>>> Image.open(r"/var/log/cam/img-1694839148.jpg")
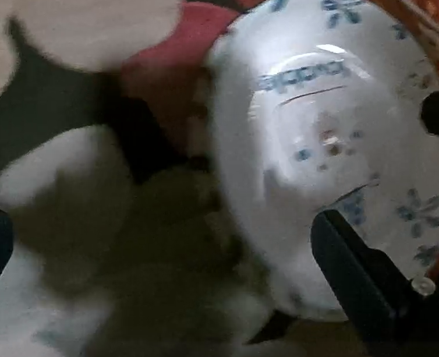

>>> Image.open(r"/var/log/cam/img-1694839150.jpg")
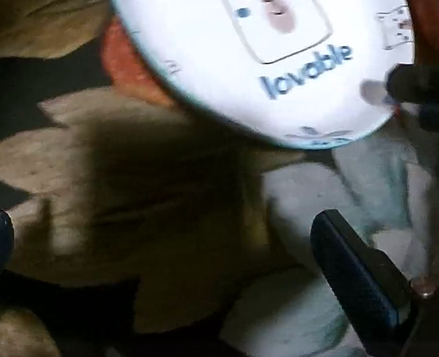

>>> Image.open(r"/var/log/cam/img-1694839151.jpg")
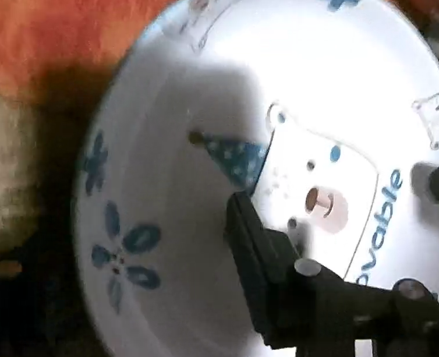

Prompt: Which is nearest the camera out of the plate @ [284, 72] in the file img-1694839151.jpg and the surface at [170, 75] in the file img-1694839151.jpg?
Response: The surface at [170, 75] in the file img-1694839151.jpg

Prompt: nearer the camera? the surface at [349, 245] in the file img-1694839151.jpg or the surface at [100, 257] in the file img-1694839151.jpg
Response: The surface at [100, 257] in the file img-1694839151.jpg

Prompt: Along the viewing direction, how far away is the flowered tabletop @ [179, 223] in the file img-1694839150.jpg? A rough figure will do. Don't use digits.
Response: Seventeen centimetres

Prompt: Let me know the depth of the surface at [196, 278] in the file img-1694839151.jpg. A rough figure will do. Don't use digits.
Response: Thirteen centimetres

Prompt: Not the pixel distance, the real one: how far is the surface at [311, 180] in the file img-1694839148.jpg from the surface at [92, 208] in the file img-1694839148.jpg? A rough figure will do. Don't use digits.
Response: Twelve centimetres

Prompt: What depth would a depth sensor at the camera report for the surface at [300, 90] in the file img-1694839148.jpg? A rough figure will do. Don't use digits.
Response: Twenty centimetres

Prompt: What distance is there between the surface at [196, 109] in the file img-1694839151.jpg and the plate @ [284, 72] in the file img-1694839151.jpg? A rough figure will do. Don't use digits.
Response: Four centimetres

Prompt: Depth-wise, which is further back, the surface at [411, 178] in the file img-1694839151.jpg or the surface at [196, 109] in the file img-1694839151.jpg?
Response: The surface at [411, 178] in the file img-1694839151.jpg

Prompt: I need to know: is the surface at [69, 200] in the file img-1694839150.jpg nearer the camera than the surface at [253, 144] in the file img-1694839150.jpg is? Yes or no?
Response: Yes

